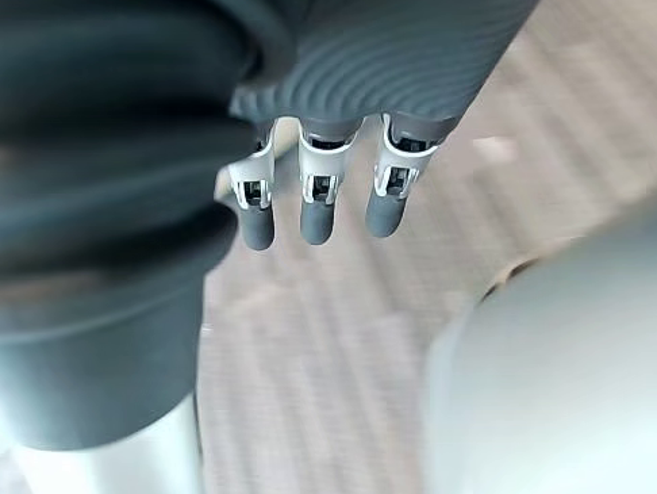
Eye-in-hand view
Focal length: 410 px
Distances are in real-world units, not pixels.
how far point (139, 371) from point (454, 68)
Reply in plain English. Looks like 0.079 meters.
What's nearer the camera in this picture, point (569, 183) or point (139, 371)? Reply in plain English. Point (139, 371) is nearer the lens.
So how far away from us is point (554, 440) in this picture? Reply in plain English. 0.110 meters, roughly.
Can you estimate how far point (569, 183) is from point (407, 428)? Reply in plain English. roughly 0.415 meters
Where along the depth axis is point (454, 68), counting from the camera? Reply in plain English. Roughly 0.083 meters.
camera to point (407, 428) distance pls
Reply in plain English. Roughly 0.633 meters from the viewpoint.
